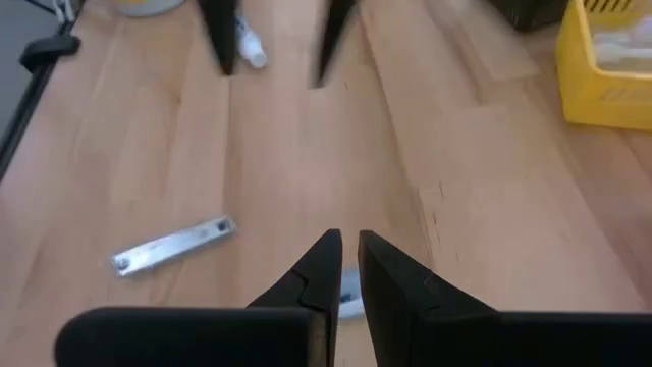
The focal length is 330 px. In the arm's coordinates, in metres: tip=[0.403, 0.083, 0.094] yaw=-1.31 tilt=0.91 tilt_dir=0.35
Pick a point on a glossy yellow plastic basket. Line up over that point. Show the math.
Glossy yellow plastic basket: pixel (605, 96)
Spot straight below the gripper: (360, 308)
Offset right in the image ≈ 0.168 m
Offset up in the image ≈ 0.123 m
Image right, in the arm's axes = (cos(yaw), sin(yaw)) = (cos(-1.31), sin(-1.31)) = (0.258, -0.966)
Image up, in the arm's axes = (-sin(yaw), cos(yaw)) = (0.966, 0.258)
Move = offset right × image right + offset up × image up = 0.168 × (0.258, -0.966) + 0.123 × (0.966, 0.258) = (0.162, -0.131) m
Target = tip + move = (0.403, 0.083) + (0.162, -0.131) = (0.565, -0.048) m
Distance to move = √(0.162² + (-0.131)²) = 0.208 m
Lined up before moving (within 0.02 m)? 0.208 ≥ 0.02, so no
